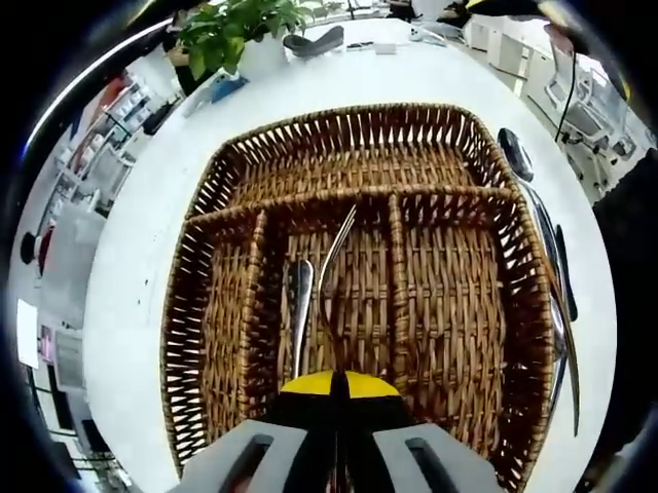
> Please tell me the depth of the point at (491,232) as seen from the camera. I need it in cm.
The point at (491,232) sits about 13 cm away.
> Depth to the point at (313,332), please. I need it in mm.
Looks like 141 mm.
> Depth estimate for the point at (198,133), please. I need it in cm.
Estimated at 34 cm.
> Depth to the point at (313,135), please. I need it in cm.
Maybe 17 cm.
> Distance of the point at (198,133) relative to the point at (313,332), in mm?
Close to 494 mm.
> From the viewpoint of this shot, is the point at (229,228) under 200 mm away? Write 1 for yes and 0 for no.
1
